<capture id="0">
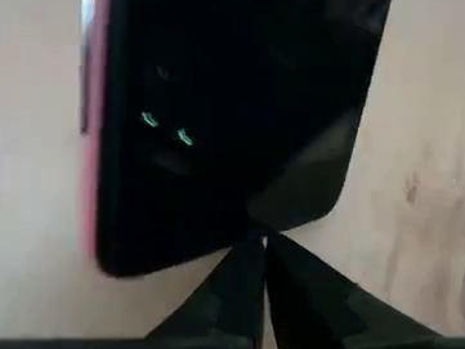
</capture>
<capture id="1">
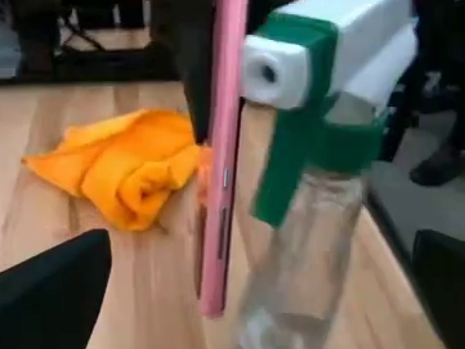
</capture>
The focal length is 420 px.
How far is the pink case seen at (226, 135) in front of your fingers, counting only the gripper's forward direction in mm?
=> ~66 mm
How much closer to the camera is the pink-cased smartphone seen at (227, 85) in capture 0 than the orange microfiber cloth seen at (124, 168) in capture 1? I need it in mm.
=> 309 mm
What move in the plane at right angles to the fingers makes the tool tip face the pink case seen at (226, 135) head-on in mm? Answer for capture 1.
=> 12 mm to the left; 14 mm up
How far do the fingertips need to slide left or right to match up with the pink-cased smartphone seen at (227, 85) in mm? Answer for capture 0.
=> 11 mm to the left
